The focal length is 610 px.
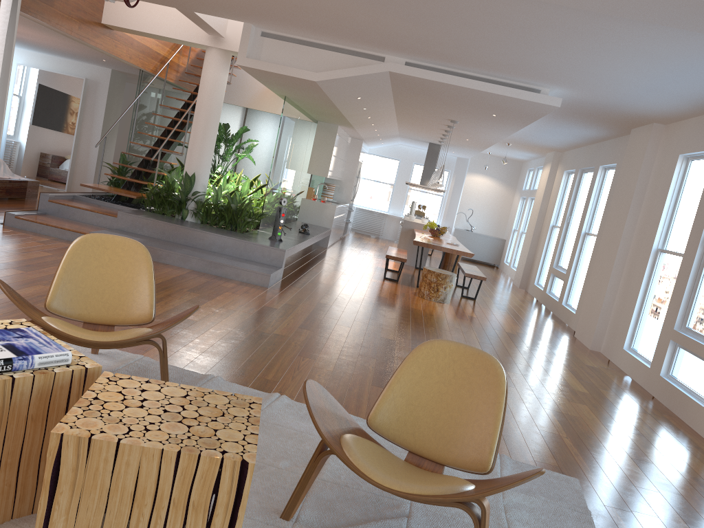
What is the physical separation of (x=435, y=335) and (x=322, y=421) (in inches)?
159

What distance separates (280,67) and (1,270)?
11.0ft

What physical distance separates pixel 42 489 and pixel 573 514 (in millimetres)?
2373

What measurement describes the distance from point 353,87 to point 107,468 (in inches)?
238

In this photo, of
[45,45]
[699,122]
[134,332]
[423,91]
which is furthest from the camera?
[45,45]

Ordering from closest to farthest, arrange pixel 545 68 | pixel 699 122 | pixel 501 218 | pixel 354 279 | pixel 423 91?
pixel 545 68 < pixel 699 122 < pixel 423 91 < pixel 354 279 < pixel 501 218

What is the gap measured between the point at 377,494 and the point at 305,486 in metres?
0.50

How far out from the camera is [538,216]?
11.7 m

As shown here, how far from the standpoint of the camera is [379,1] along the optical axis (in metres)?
4.67

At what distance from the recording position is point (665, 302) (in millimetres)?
6041

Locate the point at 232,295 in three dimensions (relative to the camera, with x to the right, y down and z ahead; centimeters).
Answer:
(-116, 31, 595)

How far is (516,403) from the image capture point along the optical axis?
14.8 ft

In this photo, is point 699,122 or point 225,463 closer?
point 225,463

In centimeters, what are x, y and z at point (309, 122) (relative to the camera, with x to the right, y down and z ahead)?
(-74, -244, 1049)

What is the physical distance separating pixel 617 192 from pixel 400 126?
193 inches

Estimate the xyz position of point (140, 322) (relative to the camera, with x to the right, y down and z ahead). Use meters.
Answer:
(-1.16, 0.32, 3.35)

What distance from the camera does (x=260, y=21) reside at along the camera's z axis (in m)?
6.24

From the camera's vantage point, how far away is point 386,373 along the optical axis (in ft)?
14.9

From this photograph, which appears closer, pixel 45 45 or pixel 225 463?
pixel 225 463

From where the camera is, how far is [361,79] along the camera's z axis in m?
6.64

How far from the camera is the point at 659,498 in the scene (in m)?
3.38

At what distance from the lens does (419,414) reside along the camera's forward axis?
261cm

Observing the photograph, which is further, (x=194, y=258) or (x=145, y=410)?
(x=194, y=258)
